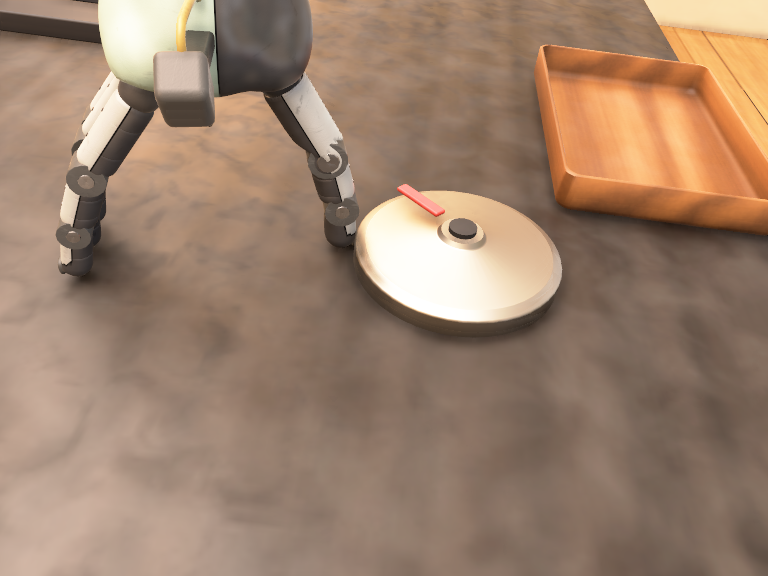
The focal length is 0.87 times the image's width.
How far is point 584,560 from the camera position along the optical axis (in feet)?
0.860

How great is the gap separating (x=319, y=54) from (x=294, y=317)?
334 millimetres

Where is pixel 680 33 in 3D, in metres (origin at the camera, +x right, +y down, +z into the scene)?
(1.306, -1.121, 2.946)

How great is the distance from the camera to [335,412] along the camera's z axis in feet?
0.997

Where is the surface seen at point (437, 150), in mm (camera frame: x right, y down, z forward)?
(39, -100, 489)

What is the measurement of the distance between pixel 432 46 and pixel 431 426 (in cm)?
44.1

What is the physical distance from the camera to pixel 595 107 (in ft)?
1.841

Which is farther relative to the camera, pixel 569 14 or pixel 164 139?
pixel 569 14

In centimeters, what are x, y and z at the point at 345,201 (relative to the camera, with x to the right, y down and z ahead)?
(-2.1, -4.7, 36.7)

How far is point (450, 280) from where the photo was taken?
35.5 cm

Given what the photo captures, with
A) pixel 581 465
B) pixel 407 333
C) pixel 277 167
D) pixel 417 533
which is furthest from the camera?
pixel 277 167

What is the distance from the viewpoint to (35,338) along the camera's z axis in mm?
320

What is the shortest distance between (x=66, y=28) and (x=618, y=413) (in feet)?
1.733

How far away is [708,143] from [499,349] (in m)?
0.310

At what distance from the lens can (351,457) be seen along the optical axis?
287mm

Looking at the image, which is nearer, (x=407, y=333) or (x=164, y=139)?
(x=407, y=333)

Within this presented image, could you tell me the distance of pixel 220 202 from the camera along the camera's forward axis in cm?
41.6

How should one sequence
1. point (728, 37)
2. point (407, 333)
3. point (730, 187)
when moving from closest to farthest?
point (407, 333), point (730, 187), point (728, 37)

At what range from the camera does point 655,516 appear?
28.0 cm

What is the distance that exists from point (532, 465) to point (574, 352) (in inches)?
3.06

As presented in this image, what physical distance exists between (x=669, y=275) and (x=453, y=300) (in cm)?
14.9

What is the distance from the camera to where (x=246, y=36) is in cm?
27.5

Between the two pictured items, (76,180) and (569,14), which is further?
(569,14)
